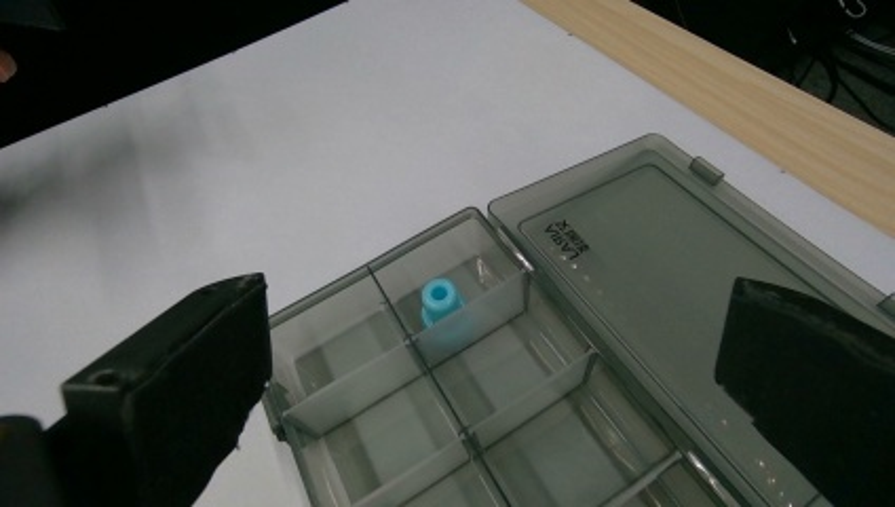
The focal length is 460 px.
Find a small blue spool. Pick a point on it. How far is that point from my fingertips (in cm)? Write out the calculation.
Where the fingertips would meet: at (482, 288), depth: about 11.2 cm
Small blue spool: at (442, 301), depth: about 22.1 cm
Forward = object depth - fingertip depth = 22.1 - 11.2 = 10.9 cm
Right of the fingertips: about -1.1 cm
Down from the fingertips: about 1.4 cm
Straight-line distance = sqrt(forward^2 + right^2 + down^2) = sqrt(10.9^2 + (-1.1)^2 + 1.4^2) = 11.0 cm
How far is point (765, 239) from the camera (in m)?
0.251
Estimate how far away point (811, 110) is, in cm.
33.0
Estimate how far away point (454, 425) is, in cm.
22.2
